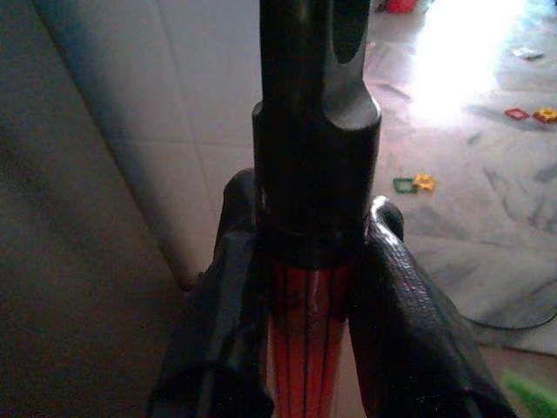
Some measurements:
Query: How much further from the camera does the spot at <452, 183> appear to be than the spot at <229, 131>? Measure in inches. Reply in plain English.
Result: The spot at <452, 183> is farther by 27.1 inches.
Query: Depth order question: does the spot at <19, 23> come after the spot at <534, 171> going away from the camera?
Result: No
Query: how far between the spot at <165, 50> and the spot at <229, 131>
Measure in inches. Reply in plain English.
Result: Around 5.3 inches.
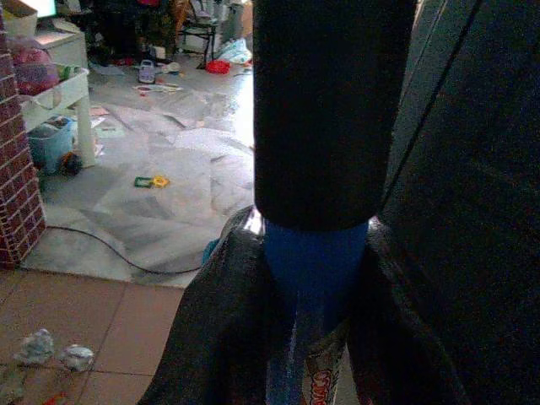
Query: How much further from the camera does the spot at <133, 236> appear to be than the spot at <272, 266>? Measure in inches. Reply in plain English.
Result: The spot at <133, 236> is farther by 45.8 inches.
Query: Depth order question: does the spot at <486, 110> come after the spot at <55, 248> going away from the camera?
Result: No
Query: how far between the spot at <133, 236> and the spot at <61, 231>
Measure in inches. Reply in plain English.
Result: Around 9.3 inches.
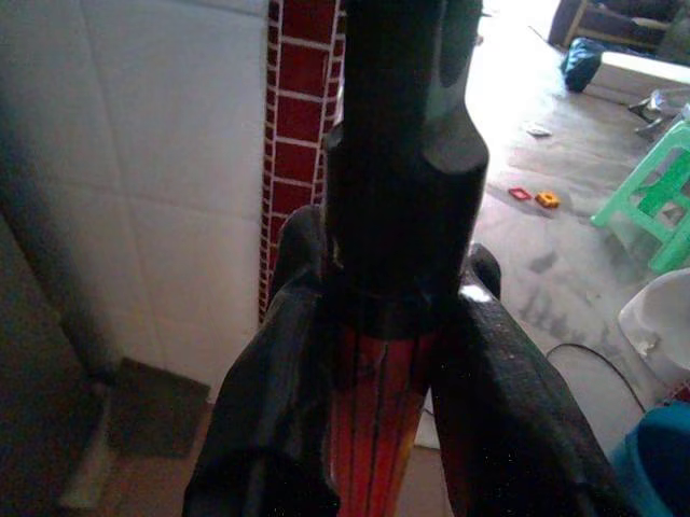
Query: How much further from the camera does the spot at <281, 108> appear to be than the spot at <438, 344>? Measure in inches. Reply in plain English.
Result: The spot at <281, 108> is farther by 14.0 inches.
Query: Depth order question: does the spot at <412, 401> come after the spot at <593, 348> going away from the camera?
Result: No
Query: how far between the spot at <593, 348> and the spot at <412, 401>
Measure in inches. Reply in plain English.
Result: Around 50.0 inches.
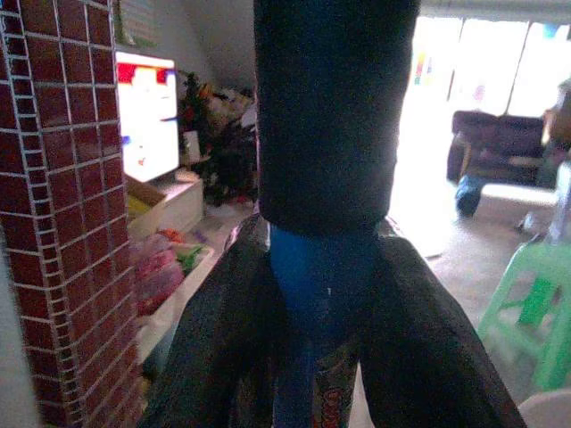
Query: Depth order question: does the spot at <326, 341> come after the spot at <107, 385> going away from the camera?
Result: No
Query: how far between the spot at <71, 145> and the spot at <185, 262>
Measure in inches. Reply in plain English.
Result: Around 26.0 inches.
